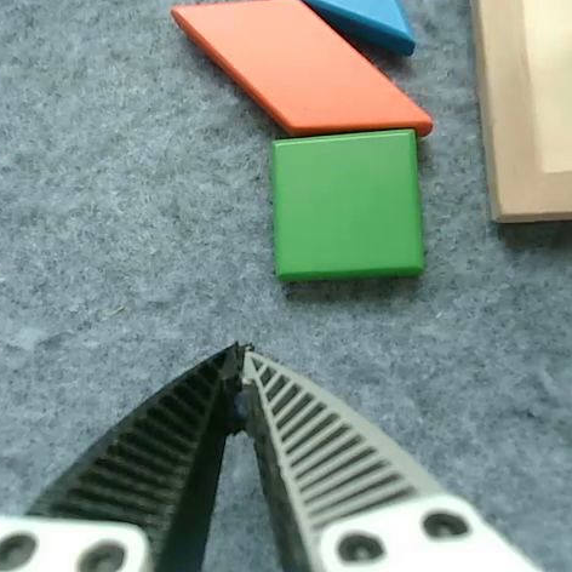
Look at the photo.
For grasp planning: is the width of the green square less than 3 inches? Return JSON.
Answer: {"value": true}
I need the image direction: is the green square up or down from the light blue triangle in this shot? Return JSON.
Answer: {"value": "down"}
